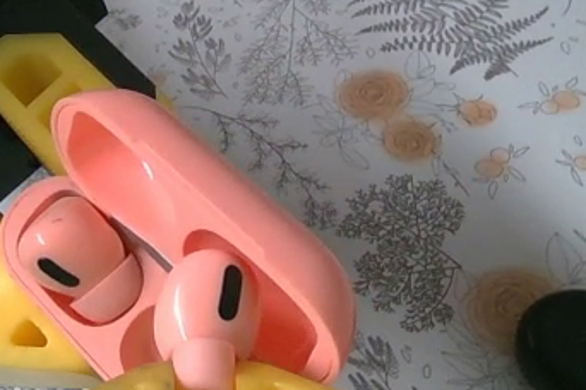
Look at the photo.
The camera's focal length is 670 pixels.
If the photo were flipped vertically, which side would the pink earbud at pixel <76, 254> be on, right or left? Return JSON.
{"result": "left"}
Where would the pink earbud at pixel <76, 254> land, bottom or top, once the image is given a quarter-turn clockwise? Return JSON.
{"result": "top"}
